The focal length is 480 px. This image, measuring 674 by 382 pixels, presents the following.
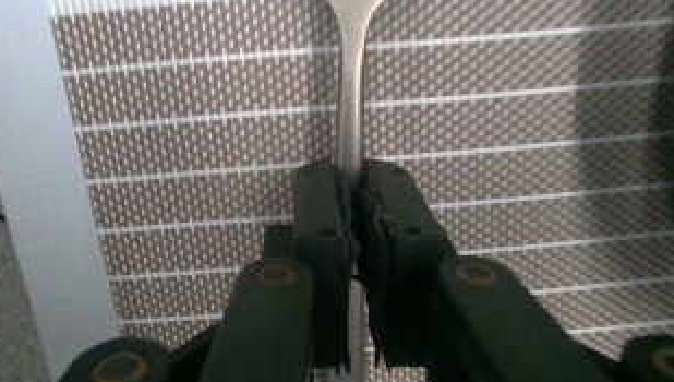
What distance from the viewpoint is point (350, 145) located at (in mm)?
86

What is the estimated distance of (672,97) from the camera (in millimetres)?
113

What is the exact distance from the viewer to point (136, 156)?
0.356 feet

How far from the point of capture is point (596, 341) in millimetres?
133

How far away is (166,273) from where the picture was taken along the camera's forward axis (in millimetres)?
119

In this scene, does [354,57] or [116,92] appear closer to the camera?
[354,57]

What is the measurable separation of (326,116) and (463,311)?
5.9 centimetres

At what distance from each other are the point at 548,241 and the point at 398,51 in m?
0.061

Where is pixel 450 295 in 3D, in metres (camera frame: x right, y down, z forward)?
(0.015, 0.014, 0.066)

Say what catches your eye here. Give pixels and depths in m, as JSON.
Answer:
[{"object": "striped placemat", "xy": [520, 193], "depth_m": 0.118}]

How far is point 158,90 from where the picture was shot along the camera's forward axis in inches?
4.09

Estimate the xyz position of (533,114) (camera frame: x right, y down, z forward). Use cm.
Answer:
(4.5, -1.8, 11.2)

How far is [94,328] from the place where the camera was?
12.3cm

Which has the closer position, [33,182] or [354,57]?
[354,57]

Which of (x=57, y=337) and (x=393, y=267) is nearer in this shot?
(x=393, y=267)

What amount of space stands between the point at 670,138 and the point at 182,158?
0.115 m

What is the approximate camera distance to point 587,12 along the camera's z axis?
0.345 ft

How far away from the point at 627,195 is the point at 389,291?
0.079 metres
